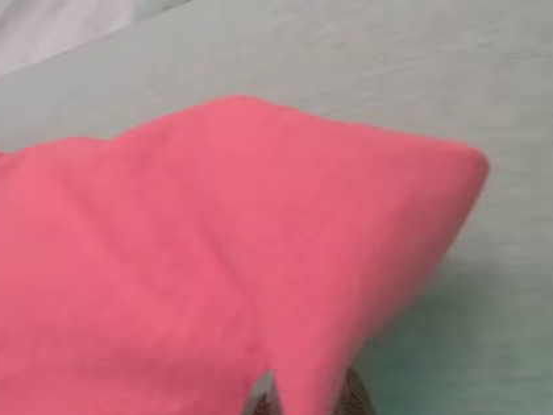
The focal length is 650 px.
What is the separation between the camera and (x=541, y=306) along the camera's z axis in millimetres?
116

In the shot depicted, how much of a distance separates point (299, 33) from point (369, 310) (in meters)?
0.16

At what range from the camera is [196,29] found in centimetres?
28.5

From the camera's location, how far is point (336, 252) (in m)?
0.10

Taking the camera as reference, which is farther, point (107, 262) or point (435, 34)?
point (435, 34)

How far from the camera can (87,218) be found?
0.477 ft

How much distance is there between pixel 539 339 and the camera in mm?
111

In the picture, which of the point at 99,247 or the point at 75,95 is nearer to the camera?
the point at 99,247

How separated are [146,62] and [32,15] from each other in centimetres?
184.6

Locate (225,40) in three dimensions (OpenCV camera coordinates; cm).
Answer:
(-1.9, -6.1, 25.9)

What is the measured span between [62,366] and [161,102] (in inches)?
5.38

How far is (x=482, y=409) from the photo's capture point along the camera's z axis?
10.6 cm

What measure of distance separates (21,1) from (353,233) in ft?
7.31

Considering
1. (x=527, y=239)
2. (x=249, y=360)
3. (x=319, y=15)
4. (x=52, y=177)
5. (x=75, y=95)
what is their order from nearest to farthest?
1. (x=249, y=360)
2. (x=527, y=239)
3. (x=52, y=177)
4. (x=319, y=15)
5. (x=75, y=95)

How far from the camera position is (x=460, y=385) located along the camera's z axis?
0.11 m

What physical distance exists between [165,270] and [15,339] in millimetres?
32

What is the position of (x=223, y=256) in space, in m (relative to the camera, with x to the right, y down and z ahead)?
(-0.010, 0.009, 0.118)

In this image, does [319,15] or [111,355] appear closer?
[111,355]

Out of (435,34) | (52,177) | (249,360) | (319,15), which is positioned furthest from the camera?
(319,15)

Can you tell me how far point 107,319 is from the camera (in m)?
0.12

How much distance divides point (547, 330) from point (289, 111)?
6.3 centimetres

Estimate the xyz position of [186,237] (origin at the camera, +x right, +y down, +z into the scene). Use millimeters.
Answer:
(-17, 6, 128)

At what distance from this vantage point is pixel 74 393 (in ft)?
0.37
